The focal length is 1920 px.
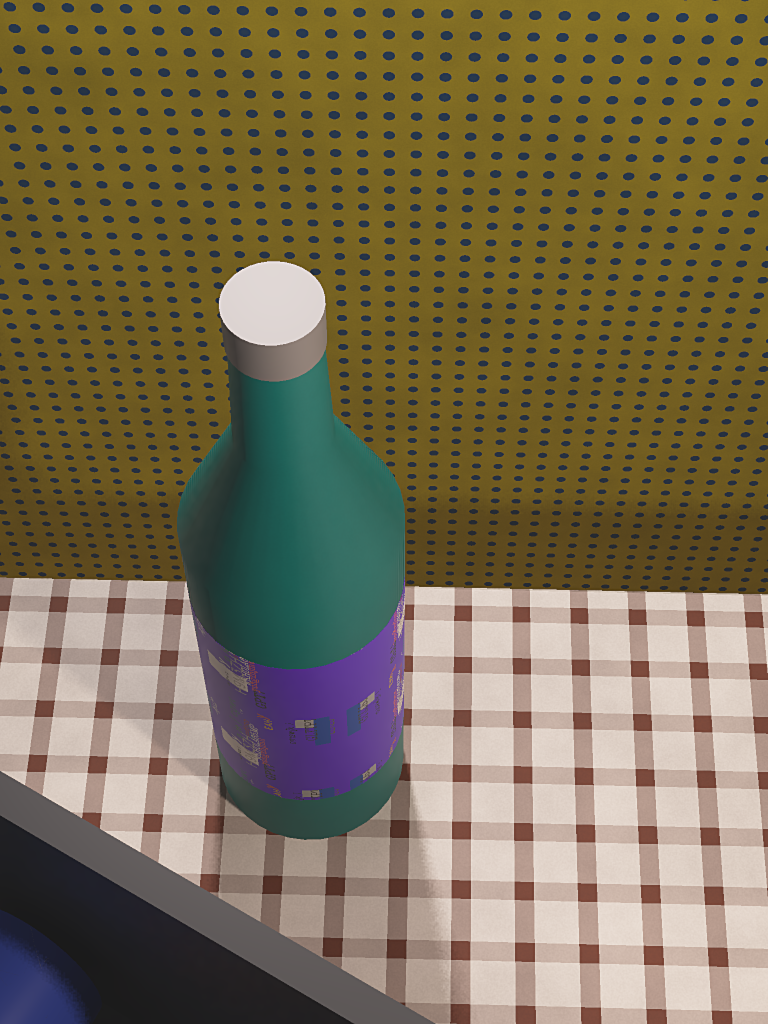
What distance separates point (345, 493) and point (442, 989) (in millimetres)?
240

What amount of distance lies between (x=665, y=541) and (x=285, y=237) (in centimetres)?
41.0

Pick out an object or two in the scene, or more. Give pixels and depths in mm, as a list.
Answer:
- bottle (295, 575): 608 mm

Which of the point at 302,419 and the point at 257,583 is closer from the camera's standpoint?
the point at 302,419

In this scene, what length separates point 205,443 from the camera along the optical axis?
1.264 m

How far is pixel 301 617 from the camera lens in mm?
618

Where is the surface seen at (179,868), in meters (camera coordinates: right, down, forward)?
(-0.082, 0.143, 0.769)

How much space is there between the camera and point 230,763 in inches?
29.38

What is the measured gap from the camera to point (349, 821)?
0.769 metres

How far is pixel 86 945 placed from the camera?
676 millimetres

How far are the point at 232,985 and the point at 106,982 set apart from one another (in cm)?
11.5

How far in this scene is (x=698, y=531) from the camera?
1340mm

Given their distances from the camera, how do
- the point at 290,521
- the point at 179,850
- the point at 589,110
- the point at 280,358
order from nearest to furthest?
the point at 280,358 → the point at 290,521 → the point at 179,850 → the point at 589,110

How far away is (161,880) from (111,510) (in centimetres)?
76.9

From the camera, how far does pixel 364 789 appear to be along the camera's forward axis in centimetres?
75.1

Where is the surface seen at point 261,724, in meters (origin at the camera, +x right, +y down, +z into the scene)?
(-0.044, 0.076, 0.690)

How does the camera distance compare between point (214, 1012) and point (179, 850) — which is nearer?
point (214, 1012)

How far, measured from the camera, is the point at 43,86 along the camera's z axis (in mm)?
988
